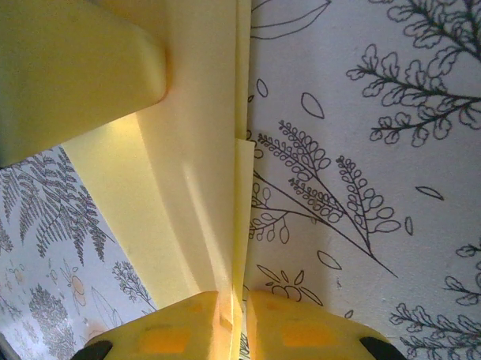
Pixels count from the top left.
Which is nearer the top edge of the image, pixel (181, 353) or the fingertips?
the fingertips
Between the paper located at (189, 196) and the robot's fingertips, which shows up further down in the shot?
the robot's fingertips
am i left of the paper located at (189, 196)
no
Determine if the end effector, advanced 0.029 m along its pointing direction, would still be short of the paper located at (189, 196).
no
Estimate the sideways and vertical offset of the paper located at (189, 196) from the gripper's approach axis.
left: 0.013 m; up: 0.031 m
